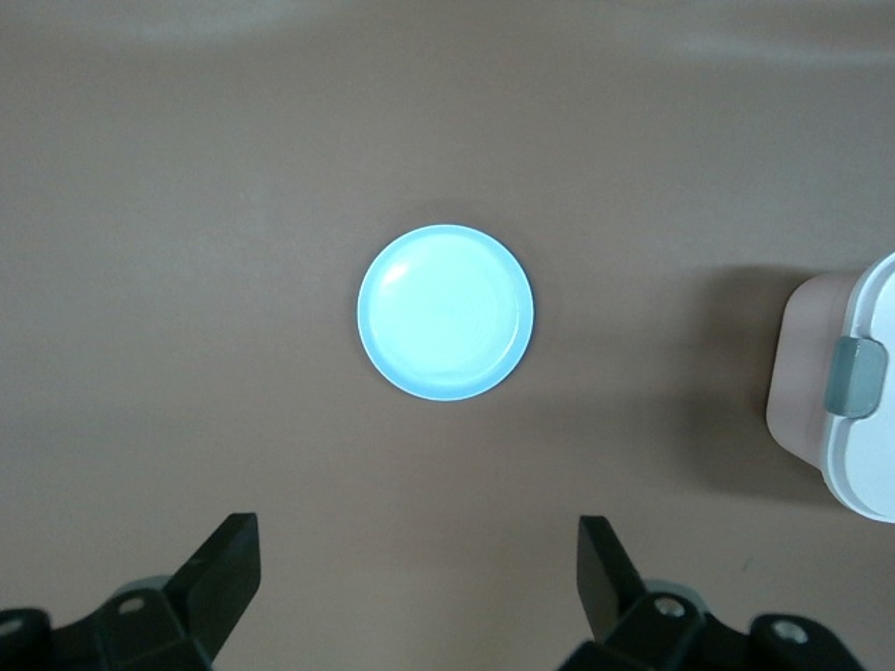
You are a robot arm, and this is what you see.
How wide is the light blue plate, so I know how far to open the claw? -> 18.5 centimetres
